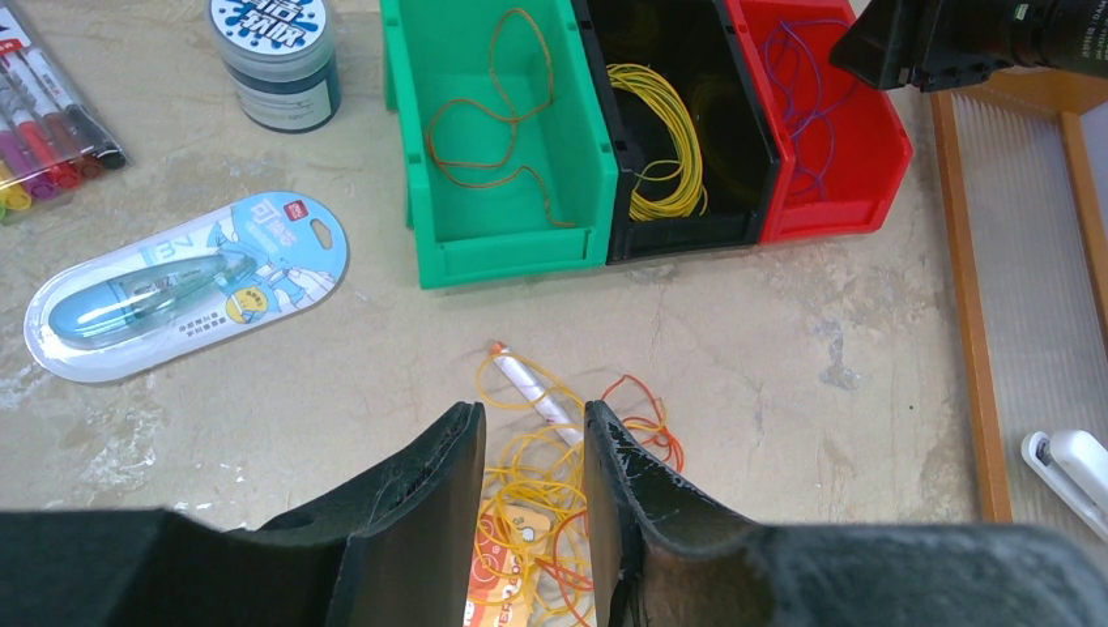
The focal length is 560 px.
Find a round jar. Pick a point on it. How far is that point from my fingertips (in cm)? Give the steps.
Where the fingertips would meet: at (532, 414), depth ≈ 14.8 cm
Round jar: at (275, 33), depth ≈ 30.9 cm
Ahead = object depth - fingertip depth = 30.9 - 14.8 = 16.1 cm
Right of the fingertips ≈ -15.2 cm
Down from the fingertips ≈ -18.4 cm
Distance = √(ahead² + right² + down²) = √(16.1² + (-15.2)² + (-18.4)²) = 28.8 cm
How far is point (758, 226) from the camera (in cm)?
39.7
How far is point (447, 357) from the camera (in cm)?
35.4
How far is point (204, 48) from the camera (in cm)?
36.8
